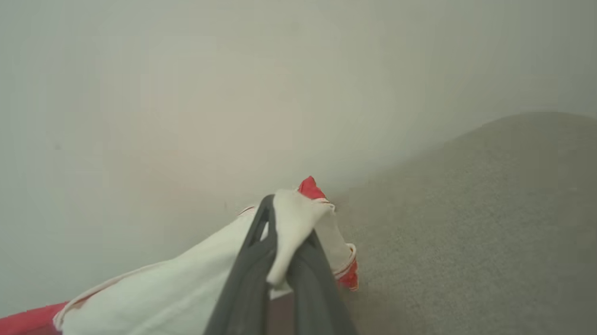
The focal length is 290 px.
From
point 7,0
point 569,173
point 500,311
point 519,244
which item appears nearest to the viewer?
point 500,311

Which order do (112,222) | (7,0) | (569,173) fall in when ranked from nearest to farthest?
1. (569,173)
2. (7,0)
3. (112,222)

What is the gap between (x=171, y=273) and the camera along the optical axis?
4.67 inches

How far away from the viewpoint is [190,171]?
1.744 ft

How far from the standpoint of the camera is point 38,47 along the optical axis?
452 mm

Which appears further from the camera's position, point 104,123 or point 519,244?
point 104,123

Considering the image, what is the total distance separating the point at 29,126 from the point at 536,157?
0.744m

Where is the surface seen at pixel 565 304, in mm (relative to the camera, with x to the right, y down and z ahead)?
(161, 82, 163)

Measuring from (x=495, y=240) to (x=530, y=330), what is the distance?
7.7cm

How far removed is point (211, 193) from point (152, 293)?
44.5cm

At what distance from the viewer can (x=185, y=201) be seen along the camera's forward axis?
1.816 feet

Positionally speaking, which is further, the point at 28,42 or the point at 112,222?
the point at 112,222

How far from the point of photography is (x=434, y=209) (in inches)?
11.30

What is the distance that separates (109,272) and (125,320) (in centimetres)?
62.8

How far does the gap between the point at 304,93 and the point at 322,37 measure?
0.085 metres

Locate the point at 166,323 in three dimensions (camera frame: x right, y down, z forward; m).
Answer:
(-0.057, 0.067, 0.116)

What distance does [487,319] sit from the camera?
0.176 meters

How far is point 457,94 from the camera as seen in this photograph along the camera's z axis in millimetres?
493

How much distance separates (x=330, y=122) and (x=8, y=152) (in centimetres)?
59.3

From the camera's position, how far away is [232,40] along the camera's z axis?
459mm

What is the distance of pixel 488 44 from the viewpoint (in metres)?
0.466

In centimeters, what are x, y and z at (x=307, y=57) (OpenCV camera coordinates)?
(1.3, -17.0, 46.9)
